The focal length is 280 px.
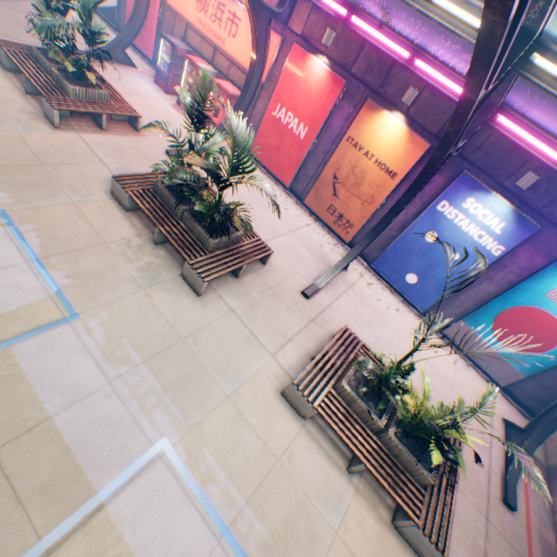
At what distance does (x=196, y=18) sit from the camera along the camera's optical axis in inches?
471

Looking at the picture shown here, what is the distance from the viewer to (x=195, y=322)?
20.7ft

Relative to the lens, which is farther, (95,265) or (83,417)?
(95,265)

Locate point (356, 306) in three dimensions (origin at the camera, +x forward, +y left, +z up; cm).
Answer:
(942, -264, -96)

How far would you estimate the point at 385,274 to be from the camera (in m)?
10.9

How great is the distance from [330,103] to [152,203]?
7275mm

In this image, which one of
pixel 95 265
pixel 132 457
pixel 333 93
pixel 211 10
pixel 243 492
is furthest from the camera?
pixel 211 10

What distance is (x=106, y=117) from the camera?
29.7 ft

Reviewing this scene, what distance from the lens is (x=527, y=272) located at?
8438mm

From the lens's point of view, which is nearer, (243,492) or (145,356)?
(243,492)

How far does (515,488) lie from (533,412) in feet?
11.3

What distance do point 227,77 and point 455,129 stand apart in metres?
10.7

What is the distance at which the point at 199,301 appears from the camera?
22.0ft

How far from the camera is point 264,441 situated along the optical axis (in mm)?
5336

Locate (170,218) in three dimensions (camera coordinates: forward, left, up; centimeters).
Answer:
(717, 279, 154)

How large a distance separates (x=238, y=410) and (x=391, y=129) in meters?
9.49

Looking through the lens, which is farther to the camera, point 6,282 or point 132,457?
point 6,282

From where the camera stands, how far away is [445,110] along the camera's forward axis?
827 cm

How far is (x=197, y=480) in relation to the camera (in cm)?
450

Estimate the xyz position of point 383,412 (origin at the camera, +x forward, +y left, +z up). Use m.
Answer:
(5.96, -2.24, -2.86)

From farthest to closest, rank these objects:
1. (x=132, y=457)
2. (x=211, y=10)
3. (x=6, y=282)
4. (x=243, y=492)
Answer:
(x=211, y=10)
(x=6, y=282)
(x=243, y=492)
(x=132, y=457)

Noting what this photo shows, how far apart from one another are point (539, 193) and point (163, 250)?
10313mm

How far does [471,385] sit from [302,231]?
7997 mm
